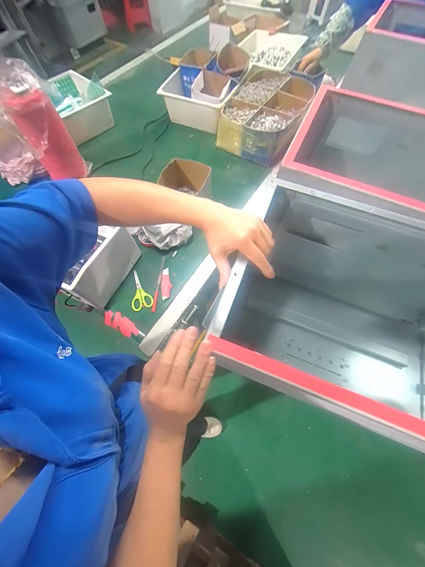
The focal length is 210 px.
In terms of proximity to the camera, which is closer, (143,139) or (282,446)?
(143,139)

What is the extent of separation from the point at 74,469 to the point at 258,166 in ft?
3.101

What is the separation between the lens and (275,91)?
0.822 metres

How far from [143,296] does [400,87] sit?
3.406ft

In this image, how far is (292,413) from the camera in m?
1.135

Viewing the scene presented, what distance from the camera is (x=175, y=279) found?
614 millimetres

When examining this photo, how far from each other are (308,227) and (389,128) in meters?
0.329

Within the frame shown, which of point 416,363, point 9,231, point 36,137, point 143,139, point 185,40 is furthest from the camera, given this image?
point 185,40

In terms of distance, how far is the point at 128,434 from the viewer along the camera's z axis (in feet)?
1.174

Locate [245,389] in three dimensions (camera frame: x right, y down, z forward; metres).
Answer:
(0.190, 0.608, 1.176)

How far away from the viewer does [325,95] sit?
47.7 centimetres

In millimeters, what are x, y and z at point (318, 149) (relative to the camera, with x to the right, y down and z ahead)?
(299, -375, 577)

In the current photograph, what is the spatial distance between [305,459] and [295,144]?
52.64 inches

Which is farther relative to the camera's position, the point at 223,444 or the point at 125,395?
the point at 223,444

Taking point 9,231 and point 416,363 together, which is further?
point 416,363

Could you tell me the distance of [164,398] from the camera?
233 mm

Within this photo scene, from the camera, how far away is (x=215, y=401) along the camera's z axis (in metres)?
1.164

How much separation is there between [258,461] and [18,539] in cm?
123.8

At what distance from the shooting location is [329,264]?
1.601 ft

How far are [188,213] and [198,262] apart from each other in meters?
0.334

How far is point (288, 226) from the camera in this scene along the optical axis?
47.2 cm

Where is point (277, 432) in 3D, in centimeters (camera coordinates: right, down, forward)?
(35.3, 80.5, 111.0)

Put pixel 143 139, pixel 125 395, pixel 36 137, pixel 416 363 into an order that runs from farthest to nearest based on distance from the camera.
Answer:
pixel 143 139, pixel 36 137, pixel 416 363, pixel 125 395
